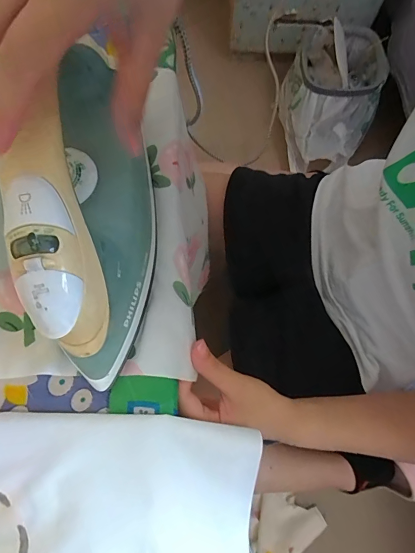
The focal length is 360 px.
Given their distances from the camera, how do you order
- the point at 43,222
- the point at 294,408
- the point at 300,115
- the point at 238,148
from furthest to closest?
1. the point at 238,148
2. the point at 300,115
3. the point at 294,408
4. the point at 43,222

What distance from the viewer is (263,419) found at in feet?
0.98

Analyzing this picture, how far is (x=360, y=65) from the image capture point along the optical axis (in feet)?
2.85

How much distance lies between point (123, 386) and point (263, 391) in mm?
117

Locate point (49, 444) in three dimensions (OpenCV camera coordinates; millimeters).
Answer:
(-103, 110, 235)

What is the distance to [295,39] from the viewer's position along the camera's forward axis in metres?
0.88

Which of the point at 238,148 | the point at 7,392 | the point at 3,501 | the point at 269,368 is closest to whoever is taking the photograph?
the point at 3,501

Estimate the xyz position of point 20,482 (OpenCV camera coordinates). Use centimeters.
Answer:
(-11.8, 13.1, 22.9)

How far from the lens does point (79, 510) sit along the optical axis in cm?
22.4

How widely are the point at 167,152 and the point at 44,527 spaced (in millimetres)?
284

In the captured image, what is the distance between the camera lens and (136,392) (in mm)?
261

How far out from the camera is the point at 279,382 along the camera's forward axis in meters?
0.46

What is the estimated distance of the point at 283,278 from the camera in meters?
0.50

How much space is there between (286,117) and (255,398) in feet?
2.51

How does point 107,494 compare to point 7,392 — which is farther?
point 7,392

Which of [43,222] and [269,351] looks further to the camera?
[269,351]

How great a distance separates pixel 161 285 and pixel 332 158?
2.275 ft

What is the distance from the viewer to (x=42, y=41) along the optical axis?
142 mm

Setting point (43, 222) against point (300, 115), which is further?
point (300, 115)

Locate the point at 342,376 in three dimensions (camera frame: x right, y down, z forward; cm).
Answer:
(16.5, 12.2, 44.1)

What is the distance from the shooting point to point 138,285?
257 mm

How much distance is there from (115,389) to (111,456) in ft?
0.14

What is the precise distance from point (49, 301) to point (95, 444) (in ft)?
0.38
